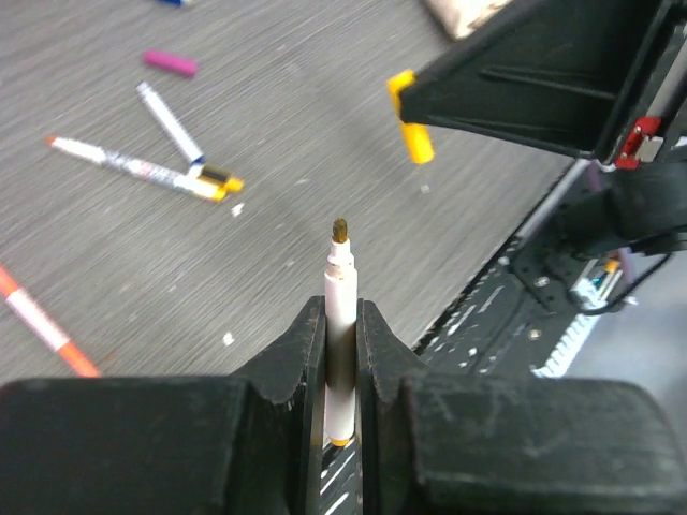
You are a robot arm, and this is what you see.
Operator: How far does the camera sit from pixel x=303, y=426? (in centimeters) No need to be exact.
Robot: 8 centimeters.
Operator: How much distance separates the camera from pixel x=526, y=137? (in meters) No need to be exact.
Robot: 0.17 meters.
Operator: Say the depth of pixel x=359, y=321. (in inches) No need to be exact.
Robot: 5 inches.
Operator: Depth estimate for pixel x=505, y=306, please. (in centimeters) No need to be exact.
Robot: 42 centimeters.
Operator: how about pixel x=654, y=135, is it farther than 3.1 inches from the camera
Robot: Yes.
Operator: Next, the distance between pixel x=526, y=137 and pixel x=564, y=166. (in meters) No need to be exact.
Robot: 0.38 meters.
